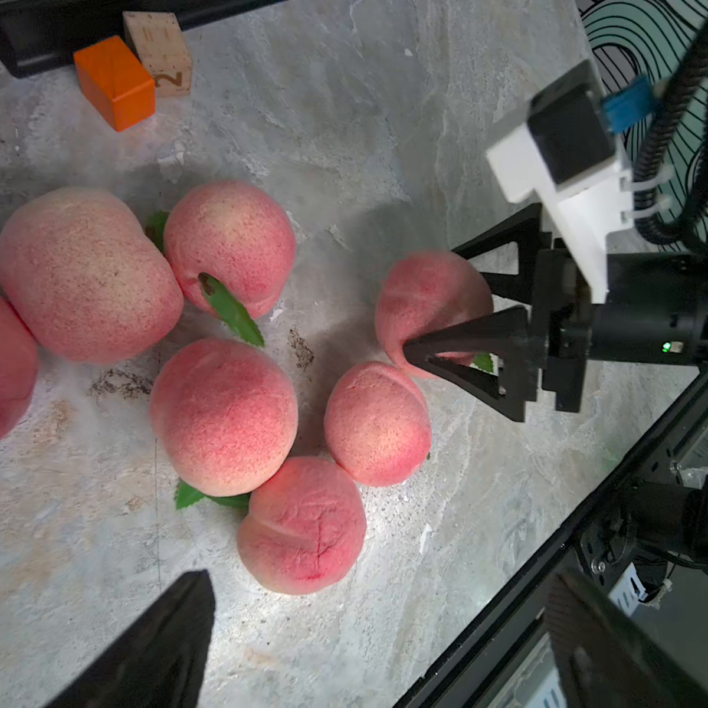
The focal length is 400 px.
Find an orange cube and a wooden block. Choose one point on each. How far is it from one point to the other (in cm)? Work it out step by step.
Orange cube: pixel (115, 79), depth ≈ 23.2 cm
Wooden block: pixel (154, 38), depth ≈ 24.2 cm
Gap in the image plane ≈ 3.5 cm
Depth gap = 24.2 - 23.2 = 1.0 cm
Total distance = √(gap in the image plane² + depth gap²) = √(3.5² + 1.0²) = 3.6 cm
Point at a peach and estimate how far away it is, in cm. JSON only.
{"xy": [304, 524], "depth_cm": 21.3}
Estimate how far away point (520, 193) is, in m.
0.171
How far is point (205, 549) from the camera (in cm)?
25.4
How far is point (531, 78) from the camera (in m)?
0.456
